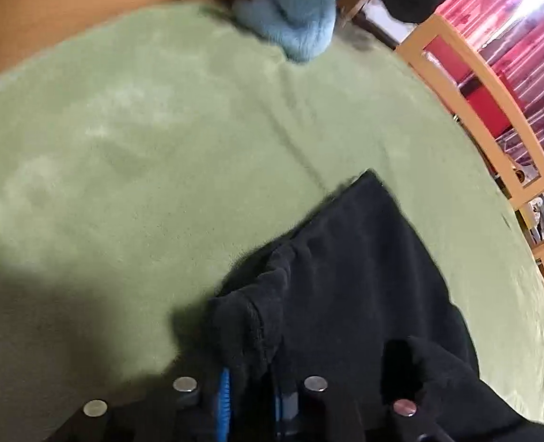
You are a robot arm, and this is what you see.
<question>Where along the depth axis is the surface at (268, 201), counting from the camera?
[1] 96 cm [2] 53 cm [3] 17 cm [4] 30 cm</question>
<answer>[3]</answer>
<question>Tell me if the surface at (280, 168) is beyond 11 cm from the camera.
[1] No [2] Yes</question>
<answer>[2]</answer>
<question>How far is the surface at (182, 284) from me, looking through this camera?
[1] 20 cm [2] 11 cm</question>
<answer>[2]</answer>
